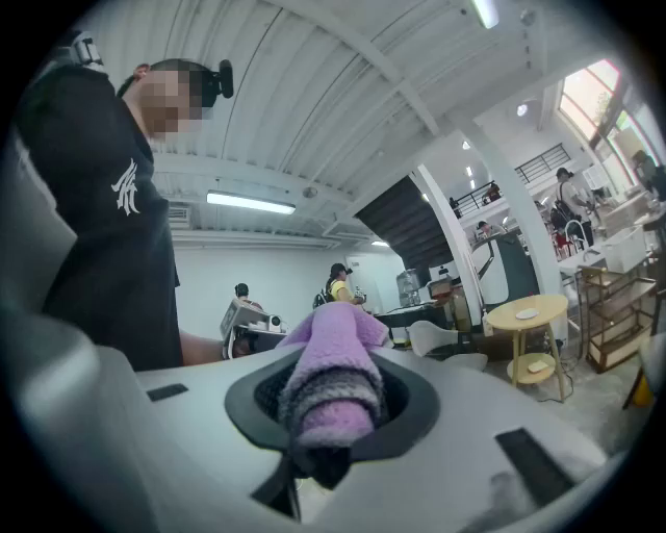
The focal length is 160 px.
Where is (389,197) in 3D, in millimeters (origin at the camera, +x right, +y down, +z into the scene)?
(1016, -1195, 2588)

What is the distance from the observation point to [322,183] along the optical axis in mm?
2260

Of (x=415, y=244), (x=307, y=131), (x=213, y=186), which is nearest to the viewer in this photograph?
(x=307, y=131)

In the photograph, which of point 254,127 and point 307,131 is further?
point 307,131

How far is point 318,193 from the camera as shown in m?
2.208

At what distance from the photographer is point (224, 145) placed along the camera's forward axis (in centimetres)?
125.5

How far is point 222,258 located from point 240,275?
49.5 cm

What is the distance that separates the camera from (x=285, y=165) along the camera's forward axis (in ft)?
5.793

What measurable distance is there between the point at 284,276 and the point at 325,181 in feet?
6.677

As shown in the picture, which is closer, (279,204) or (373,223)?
(279,204)

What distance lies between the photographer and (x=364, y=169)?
211.1cm

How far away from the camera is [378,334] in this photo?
11.3 cm

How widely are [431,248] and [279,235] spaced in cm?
336.9

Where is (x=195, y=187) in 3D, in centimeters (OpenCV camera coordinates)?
(-185.3, -103.5, 160.3)

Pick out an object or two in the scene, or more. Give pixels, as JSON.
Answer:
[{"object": "cloth", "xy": [331, 374]}]

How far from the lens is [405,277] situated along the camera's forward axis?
2.918 m

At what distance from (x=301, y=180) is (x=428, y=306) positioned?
2204 millimetres

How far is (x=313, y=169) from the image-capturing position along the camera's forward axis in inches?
76.55
